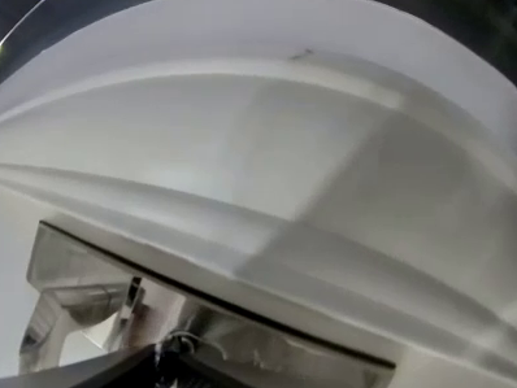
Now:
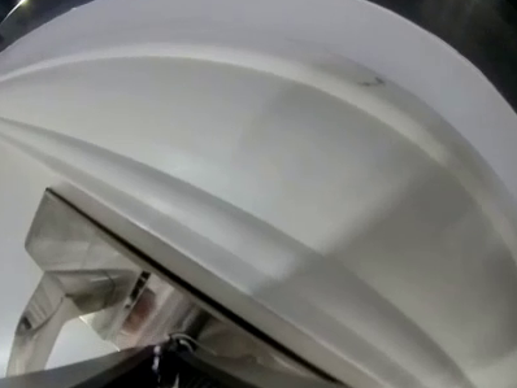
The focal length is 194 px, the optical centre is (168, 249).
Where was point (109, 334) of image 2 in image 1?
[113, 346]
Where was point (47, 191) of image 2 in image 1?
[41, 223]
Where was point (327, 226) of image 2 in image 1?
[295, 194]
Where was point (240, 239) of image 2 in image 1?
[217, 226]
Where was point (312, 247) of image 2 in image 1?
[286, 217]
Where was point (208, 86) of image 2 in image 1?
[163, 98]
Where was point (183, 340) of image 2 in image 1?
[185, 338]
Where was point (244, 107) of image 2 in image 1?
[196, 108]
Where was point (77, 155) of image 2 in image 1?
[62, 183]
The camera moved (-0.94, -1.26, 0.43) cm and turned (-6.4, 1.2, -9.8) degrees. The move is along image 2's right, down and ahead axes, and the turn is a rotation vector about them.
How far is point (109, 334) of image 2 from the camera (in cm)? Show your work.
Match in image 1: (113, 346)
Lens distortion: too large to triangulate
Depth by eye: about 13.2 cm
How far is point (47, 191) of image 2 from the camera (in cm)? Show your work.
Match in image 1: (41, 223)
Lens distortion: too large to triangulate
Depth by eye: about 18.1 cm
